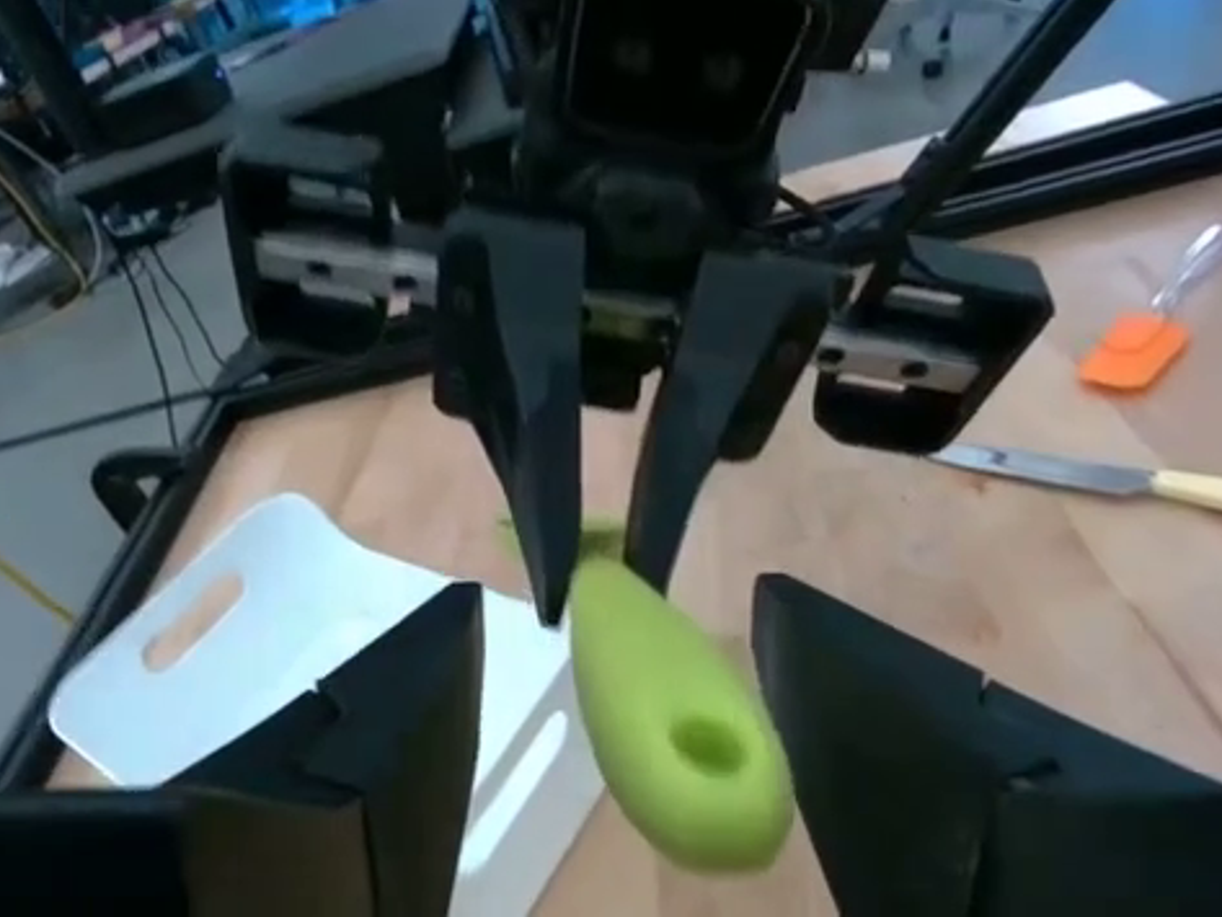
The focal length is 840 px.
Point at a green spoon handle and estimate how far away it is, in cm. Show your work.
Location: (673, 724)
Edge pixels: (596, 761), (724, 656)
Span in the image = sqrt((724 - 596)**2 + (761 - 656)**2) = 166 px
Real span ~ 1.6 cm
Distance from the camera = focal length * real span / span in the image = 840 * 1.6 / 166 = 8.1 cm
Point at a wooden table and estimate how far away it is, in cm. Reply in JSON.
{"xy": [990, 569], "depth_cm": 33.9}
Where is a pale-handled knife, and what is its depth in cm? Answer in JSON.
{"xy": [1148, 484], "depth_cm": 34.2}
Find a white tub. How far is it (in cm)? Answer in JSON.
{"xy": [282, 649], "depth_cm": 41.6}
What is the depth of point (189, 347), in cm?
299.3
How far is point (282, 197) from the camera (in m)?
0.19
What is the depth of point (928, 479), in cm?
38.8
